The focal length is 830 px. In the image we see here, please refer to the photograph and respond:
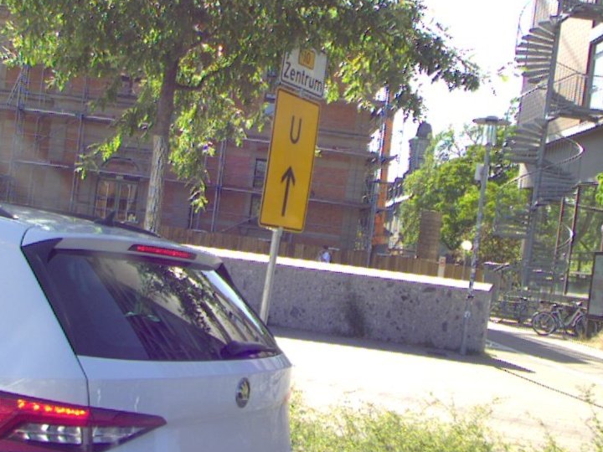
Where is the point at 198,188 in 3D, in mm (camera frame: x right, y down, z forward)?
(-857, -293, 6700)

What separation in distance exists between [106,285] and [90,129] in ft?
105

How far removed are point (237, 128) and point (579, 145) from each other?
28.0 m

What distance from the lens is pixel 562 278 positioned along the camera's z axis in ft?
102

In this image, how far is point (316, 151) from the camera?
6059 millimetres

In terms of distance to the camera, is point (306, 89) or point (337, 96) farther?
point (337, 96)

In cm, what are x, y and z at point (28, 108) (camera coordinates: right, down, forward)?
(-1082, -450, 3198)

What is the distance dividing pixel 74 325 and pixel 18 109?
31798 mm

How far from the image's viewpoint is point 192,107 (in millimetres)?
6580

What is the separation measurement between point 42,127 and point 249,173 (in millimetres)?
8836

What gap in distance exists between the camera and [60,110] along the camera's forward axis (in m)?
32.1

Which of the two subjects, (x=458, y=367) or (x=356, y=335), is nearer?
(x=458, y=367)

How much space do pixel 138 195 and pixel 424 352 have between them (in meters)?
20.7

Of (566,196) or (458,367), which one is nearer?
(458,367)

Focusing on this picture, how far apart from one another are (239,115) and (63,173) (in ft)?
91.2

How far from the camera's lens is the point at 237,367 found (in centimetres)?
274

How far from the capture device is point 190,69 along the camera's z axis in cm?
646

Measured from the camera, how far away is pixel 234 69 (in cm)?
553

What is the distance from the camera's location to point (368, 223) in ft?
112

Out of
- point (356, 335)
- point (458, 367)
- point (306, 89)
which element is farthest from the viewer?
point (356, 335)

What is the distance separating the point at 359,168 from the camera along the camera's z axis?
34.8 metres

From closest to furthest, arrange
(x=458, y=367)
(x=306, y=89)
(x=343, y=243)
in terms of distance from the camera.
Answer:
1. (x=306, y=89)
2. (x=458, y=367)
3. (x=343, y=243)

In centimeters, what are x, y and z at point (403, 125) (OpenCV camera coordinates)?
(54, -53, 464)
